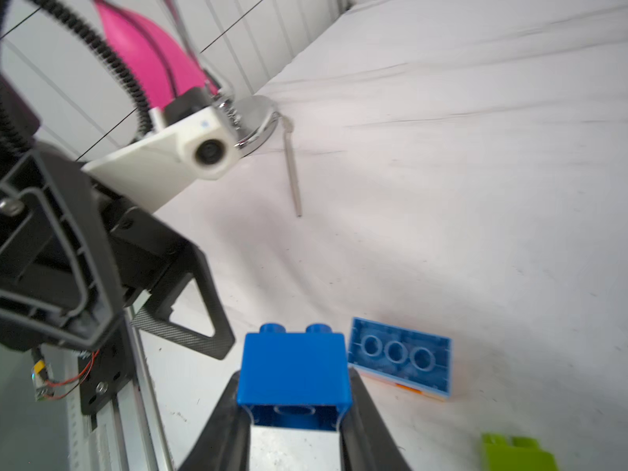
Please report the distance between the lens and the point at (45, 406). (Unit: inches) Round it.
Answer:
12 in
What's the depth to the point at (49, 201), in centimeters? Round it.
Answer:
10 cm
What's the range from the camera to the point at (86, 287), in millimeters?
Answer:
92 mm
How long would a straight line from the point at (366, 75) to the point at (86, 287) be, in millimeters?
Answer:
476 mm
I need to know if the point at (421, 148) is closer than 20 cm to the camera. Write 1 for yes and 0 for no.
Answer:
0
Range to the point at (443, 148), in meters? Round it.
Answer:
0.32 m
